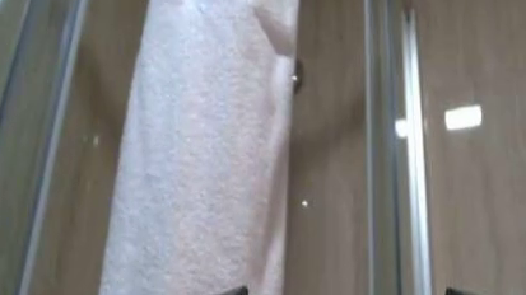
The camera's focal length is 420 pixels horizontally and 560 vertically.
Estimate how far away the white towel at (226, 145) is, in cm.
45.8
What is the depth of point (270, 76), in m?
0.510
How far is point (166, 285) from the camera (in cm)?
39.1
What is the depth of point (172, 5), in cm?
49.4
